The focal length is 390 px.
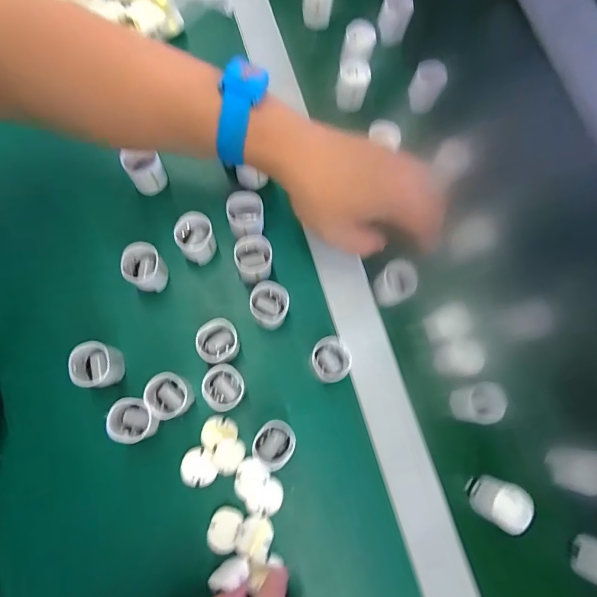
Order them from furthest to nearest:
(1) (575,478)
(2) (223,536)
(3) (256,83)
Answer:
(1) (575,478) → (2) (223,536) → (3) (256,83)

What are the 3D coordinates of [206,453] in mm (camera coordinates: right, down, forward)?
(-71, 120, 299)

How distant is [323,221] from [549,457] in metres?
0.285

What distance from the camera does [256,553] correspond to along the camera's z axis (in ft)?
0.938

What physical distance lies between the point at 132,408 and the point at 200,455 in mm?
64

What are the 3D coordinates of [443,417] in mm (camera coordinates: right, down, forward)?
(251, 207, 669)

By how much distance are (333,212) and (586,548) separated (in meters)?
0.337

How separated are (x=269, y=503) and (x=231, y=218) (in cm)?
22.9

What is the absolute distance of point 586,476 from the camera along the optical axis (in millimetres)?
313

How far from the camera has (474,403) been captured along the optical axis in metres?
0.323

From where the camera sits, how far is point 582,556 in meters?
0.310

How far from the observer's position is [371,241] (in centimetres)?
30.1

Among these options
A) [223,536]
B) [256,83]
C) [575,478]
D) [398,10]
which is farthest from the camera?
[398,10]

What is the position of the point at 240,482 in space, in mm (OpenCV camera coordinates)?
(-44, 141, 297)

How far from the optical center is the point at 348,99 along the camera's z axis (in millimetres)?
387

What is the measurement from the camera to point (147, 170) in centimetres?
32.6

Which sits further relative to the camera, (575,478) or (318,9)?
(318,9)

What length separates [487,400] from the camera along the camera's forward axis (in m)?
0.318

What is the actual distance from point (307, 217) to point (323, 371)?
4.71 inches

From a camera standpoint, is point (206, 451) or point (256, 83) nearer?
point (256, 83)

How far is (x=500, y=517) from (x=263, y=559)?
18.4 centimetres

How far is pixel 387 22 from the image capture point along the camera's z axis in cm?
42.2

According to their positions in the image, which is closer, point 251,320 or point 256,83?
point 256,83
